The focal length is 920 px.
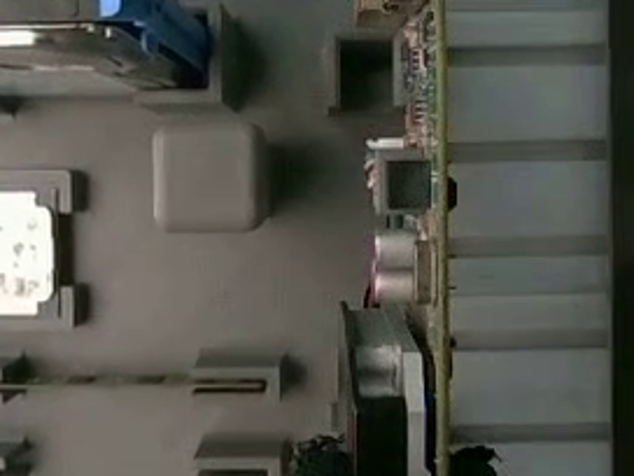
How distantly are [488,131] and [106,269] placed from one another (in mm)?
169

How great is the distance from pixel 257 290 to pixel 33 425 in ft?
0.362

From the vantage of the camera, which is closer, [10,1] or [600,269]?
[10,1]

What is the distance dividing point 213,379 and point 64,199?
9.4 centimetres

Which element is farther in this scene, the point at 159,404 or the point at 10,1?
the point at 159,404

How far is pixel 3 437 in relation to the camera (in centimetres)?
39.1

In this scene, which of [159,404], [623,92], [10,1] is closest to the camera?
[10,1]

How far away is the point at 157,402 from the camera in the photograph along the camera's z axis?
0.387m

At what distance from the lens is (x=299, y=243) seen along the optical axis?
15.06 inches

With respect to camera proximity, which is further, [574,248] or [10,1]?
[574,248]

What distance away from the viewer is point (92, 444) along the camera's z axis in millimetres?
390

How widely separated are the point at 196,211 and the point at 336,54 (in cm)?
12.0

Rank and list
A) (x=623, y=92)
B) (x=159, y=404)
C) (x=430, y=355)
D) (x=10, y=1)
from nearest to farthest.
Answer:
(x=430, y=355) < (x=10, y=1) < (x=623, y=92) < (x=159, y=404)

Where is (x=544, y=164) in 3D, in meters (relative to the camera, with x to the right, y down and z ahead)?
(0.095, -0.031, 0.380)

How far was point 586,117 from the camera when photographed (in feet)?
1.239

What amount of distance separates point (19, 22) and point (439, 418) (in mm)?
156

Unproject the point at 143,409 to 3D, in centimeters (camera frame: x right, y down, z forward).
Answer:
(-7.2, 7.1, 38.7)

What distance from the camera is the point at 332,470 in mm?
142

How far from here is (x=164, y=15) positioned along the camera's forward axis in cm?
26.3

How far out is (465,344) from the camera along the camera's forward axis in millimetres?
387

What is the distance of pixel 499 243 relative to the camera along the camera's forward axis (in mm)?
384

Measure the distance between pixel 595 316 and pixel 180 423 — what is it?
0.179 meters

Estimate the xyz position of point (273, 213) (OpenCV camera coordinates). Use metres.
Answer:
(-0.018, -0.010, 0.382)
